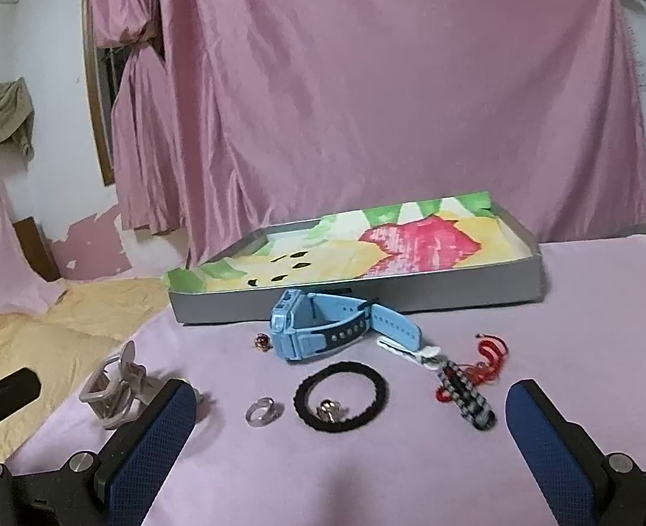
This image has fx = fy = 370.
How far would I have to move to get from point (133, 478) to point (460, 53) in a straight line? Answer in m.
approx. 1.181 m

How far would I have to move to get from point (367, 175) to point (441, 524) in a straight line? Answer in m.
approx. 1.044 m

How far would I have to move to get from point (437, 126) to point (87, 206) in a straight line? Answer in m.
approx. 1.880 m

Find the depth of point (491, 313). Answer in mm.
approx. 259 mm

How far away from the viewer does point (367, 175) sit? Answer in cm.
approx. 108.9 cm

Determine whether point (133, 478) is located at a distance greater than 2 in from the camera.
yes

